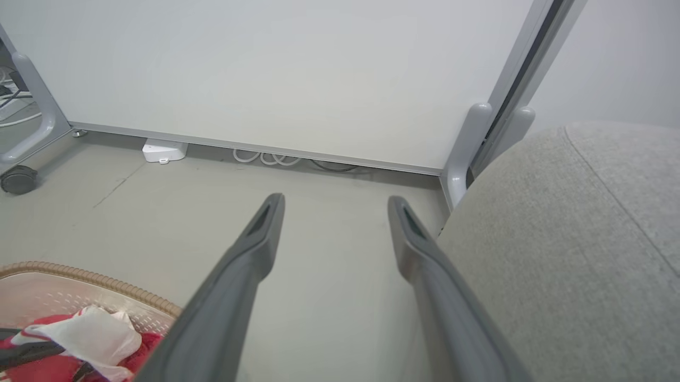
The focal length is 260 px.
Which one is more distant from the lens: the spot at pixel 294,77 or the spot at pixel 307,324? Reply in plain English.

Between the spot at pixel 294,77 and the spot at pixel 307,324, the one lying at greater depth is the spot at pixel 294,77.

in the picture how much farther away the spot at pixel 196,131 is than the spot at pixel 366,69
Reply in plain English.

Measured from the camera, the spot at pixel 196,131 sits behind the spot at pixel 366,69 by 13.3cm.

camera-to-spot at pixel 231,195 minus camera-to-spot at pixel 288,37? Reply in plain English.

Along the optical axis, the spot at pixel 231,195 is offset behind the spot at pixel 288,37 by 15.1cm.

What depth does the camera see the spot at pixel 331,114 at? Reply in plain English.

The estimated depth of the spot at pixel 331,114 from the camera is 51.7cm.

